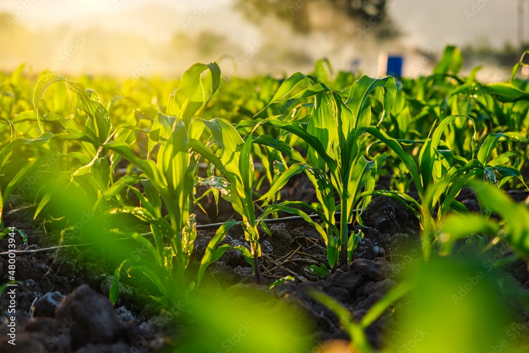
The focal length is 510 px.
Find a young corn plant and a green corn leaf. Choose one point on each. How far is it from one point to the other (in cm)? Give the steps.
Young corn plant: at (172, 172), depth ≈ 84.2 cm
Green corn leaf: at (400, 155), depth ≈ 99.2 cm
Gap across the image ≈ 42.2 cm
Depth gap = 99.2 - 84.2 = 15.0 cm
Distance = √(gap across the image² + depth gap²) = √(42.2² + 15.0²) = 44.8 cm
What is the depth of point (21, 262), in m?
0.978
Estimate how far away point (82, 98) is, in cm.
103.9
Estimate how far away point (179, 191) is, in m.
0.850
